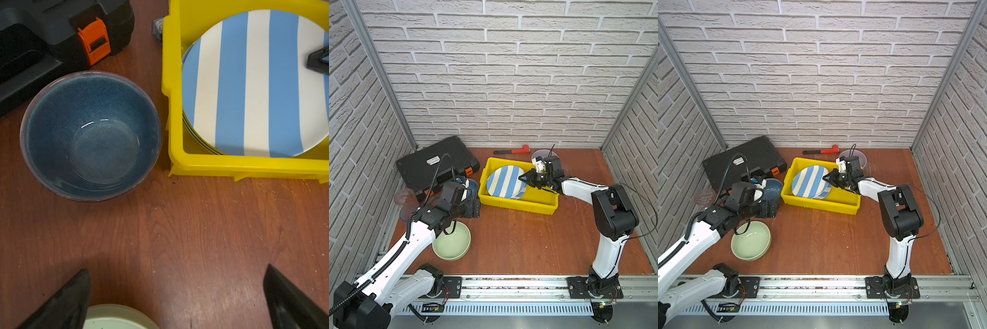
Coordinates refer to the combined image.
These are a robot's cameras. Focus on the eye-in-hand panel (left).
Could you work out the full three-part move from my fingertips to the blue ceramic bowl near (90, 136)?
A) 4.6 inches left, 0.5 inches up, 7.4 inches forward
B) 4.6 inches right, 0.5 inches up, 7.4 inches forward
A
